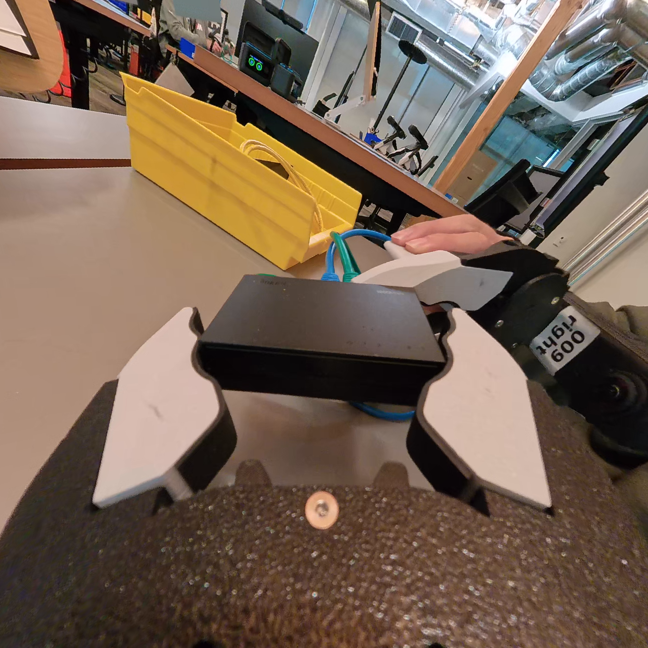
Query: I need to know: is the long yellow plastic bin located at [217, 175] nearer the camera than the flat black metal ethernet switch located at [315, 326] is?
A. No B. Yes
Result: A
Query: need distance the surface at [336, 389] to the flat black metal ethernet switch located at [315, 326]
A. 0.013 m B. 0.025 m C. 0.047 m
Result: B
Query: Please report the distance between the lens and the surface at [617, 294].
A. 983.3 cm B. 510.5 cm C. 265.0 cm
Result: C
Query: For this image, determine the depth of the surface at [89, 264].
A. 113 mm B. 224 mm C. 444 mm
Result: B
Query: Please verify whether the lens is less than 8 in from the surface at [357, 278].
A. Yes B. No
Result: A
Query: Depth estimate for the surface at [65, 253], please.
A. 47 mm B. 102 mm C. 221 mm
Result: C
